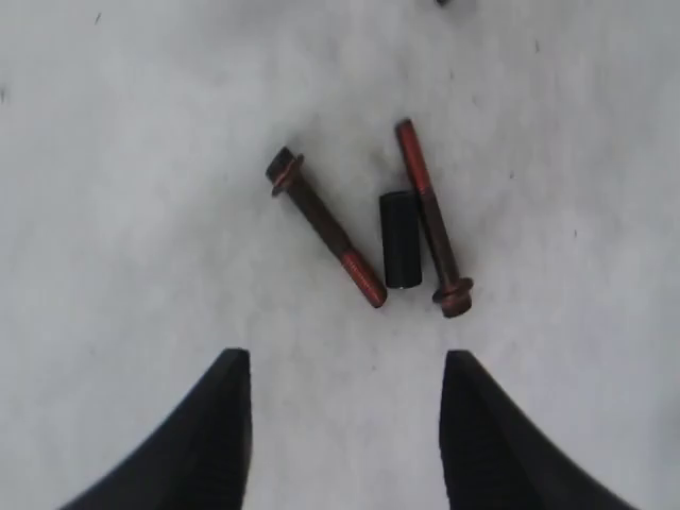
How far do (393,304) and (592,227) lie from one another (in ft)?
0.35

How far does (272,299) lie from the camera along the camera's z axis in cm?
25.8

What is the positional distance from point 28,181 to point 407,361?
7.84 inches

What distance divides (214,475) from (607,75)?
0.844ft

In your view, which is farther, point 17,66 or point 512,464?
point 17,66

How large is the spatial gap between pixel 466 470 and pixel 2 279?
23.0 centimetres

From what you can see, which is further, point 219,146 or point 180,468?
point 219,146

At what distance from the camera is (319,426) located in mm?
269

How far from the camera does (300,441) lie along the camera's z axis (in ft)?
0.88

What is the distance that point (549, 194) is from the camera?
0.871 feet

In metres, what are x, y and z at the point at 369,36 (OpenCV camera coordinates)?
(0.014, -0.093, 0.249)

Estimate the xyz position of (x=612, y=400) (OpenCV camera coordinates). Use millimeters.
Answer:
(145, 90, 283)

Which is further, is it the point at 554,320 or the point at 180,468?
the point at 554,320

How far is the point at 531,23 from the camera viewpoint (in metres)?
0.25

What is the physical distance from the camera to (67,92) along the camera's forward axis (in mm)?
237

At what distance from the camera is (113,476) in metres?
0.07

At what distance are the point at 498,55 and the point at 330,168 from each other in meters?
0.10

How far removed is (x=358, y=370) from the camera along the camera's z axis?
0.27m

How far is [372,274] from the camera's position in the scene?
256mm

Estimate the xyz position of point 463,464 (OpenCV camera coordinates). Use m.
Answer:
(0.024, 0.044, 0.101)

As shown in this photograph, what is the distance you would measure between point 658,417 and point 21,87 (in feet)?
1.17
